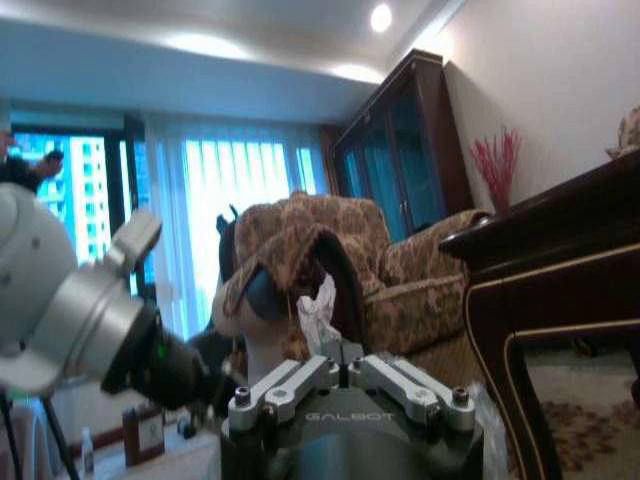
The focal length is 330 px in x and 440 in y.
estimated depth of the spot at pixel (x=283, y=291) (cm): 104.5
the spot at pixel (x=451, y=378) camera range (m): 1.108
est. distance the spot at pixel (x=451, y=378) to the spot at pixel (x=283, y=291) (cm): 62.1
